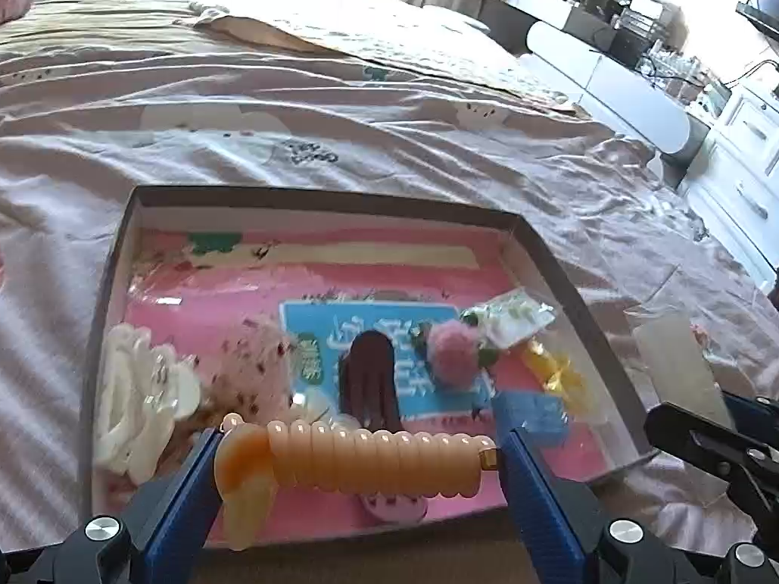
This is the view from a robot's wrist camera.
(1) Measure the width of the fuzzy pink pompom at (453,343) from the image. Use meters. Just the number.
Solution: 0.029
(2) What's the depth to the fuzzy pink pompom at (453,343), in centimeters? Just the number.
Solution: 25.4
